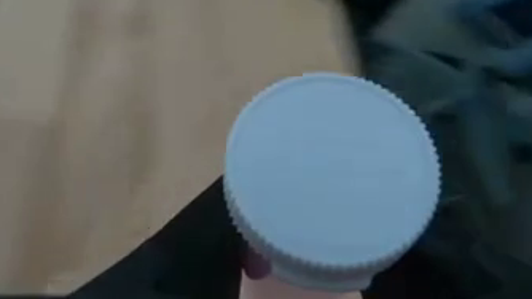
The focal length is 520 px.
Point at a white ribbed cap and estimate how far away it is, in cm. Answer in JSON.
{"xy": [332, 169], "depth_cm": 6.9}
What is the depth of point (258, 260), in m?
0.07
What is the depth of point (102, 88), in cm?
29.4
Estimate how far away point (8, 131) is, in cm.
25.7
